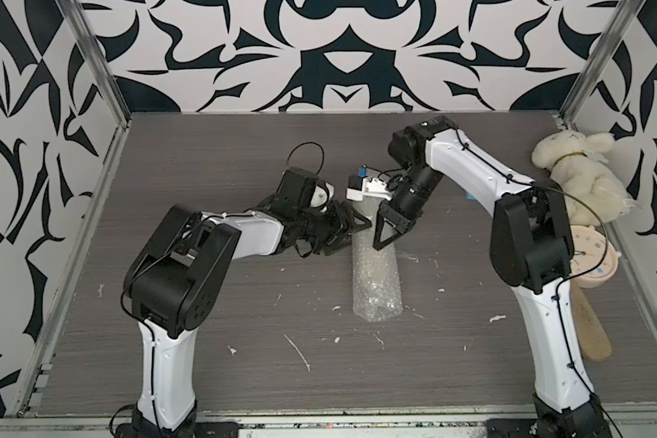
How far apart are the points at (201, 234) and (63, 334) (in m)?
0.502
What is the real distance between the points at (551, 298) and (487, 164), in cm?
19.6
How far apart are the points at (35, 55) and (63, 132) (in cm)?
17.4
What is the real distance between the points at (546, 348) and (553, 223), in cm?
17.7
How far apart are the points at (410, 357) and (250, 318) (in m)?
0.305
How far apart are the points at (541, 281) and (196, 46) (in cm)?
89.0
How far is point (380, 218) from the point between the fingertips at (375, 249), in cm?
6.8
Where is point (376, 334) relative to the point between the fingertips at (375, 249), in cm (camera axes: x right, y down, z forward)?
0.2, 15.6, -1.8
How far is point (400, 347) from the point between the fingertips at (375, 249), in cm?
18.2
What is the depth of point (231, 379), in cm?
83.3
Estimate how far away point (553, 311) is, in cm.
62.7
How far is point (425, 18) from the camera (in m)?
1.066
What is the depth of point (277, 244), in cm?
73.0
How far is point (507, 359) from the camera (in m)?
0.850
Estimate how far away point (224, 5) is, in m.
1.035
